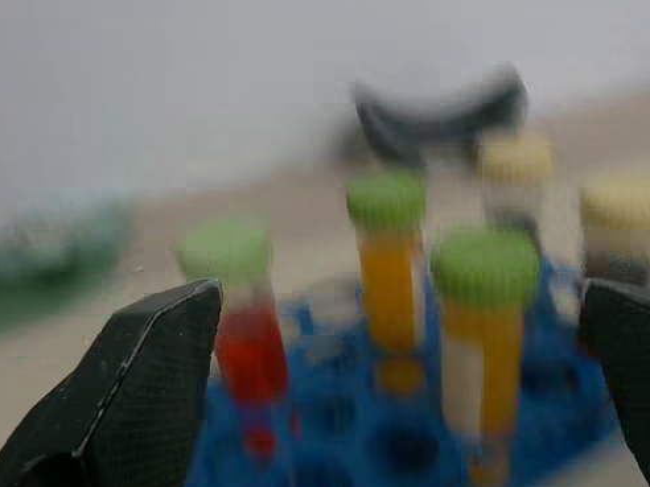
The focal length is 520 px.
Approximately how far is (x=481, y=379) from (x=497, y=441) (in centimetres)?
3.5

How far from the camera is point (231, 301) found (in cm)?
19.5

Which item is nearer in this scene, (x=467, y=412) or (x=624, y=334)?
(x=624, y=334)

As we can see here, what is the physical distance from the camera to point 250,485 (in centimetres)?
18.8

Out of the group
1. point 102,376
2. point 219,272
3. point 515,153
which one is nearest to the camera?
point 102,376

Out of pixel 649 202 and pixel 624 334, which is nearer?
pixel 624 334

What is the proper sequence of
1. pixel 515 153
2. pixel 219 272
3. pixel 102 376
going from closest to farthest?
pixel 102 376 → pixel 219 272 → pixel 515 153

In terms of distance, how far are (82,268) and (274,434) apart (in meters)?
0.308

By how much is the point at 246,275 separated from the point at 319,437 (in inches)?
2.75

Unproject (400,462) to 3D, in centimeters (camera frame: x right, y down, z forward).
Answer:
(2.8, 8.0, 18.9)

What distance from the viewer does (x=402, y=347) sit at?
241 mm

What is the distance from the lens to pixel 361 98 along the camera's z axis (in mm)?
552

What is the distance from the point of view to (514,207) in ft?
0.791

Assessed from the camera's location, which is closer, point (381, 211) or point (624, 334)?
point (624, 334)

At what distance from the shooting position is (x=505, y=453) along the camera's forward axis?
0.205 metres

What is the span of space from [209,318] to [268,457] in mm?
124

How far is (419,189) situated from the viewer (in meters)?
0.213

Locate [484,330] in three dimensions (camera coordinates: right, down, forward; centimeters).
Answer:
(5.2, 2.9, 16.9)

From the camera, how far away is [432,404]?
0.688ft

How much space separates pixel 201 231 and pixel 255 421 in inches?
3.19

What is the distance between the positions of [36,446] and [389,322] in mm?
193

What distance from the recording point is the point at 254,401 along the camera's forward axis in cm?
21.9

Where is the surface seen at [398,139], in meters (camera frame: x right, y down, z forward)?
(0.077, -0.109, 0.549)
